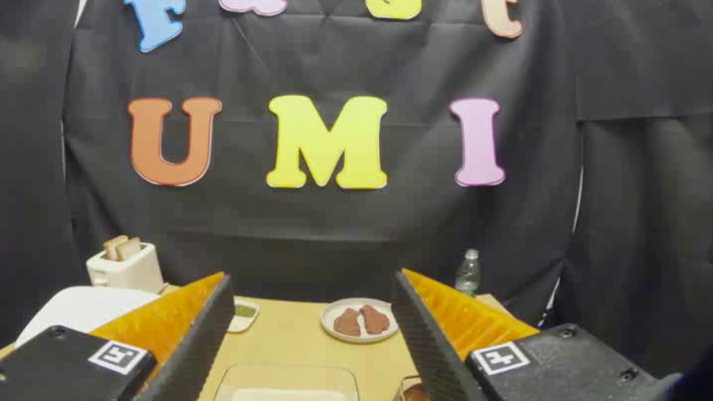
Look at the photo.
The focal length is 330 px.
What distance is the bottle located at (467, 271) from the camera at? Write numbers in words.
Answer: seven hundred sixty-five millimetres
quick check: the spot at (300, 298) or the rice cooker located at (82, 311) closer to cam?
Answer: the rice cooker located at (82, 311)
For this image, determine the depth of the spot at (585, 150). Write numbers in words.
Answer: one thousand five millimetres
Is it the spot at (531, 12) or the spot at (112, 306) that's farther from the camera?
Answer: the spot at (531, 12)
